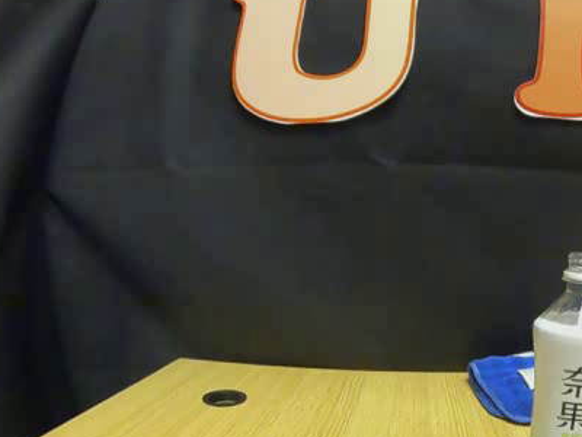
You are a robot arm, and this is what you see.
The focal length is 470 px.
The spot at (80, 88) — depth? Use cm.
75.2 centimeters

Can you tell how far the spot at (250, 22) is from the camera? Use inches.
26.2 inches

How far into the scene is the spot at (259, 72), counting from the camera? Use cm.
65.6 centimeters

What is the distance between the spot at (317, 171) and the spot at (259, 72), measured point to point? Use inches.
7.6 inches

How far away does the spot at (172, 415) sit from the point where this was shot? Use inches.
19.5 inches

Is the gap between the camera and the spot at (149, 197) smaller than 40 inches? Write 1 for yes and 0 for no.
1

